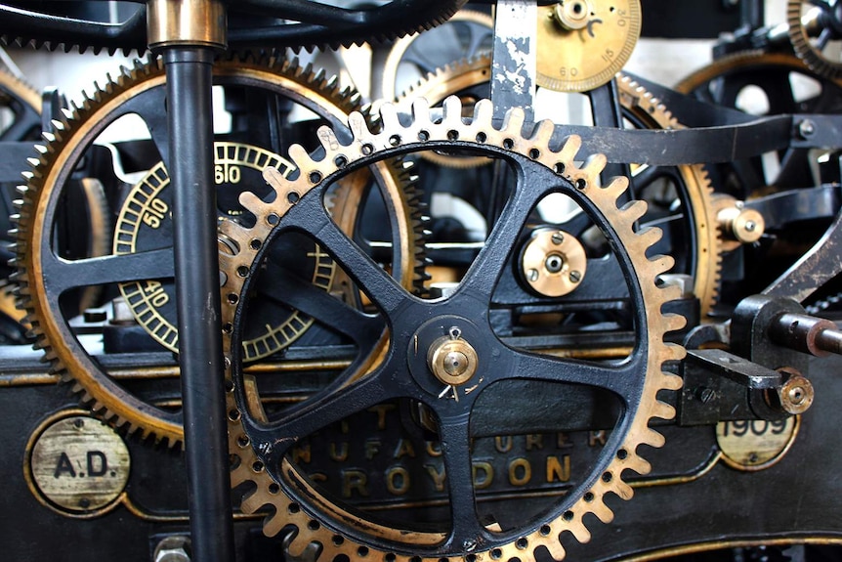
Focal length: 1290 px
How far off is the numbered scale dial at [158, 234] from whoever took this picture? approx. 45.4 in
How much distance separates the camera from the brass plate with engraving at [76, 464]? approx. 45.2 in
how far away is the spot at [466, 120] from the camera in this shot approx. 40.4 in
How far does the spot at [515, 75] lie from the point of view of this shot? approx. 44.0 in
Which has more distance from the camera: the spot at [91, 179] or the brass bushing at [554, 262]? the spot at [91, 179]
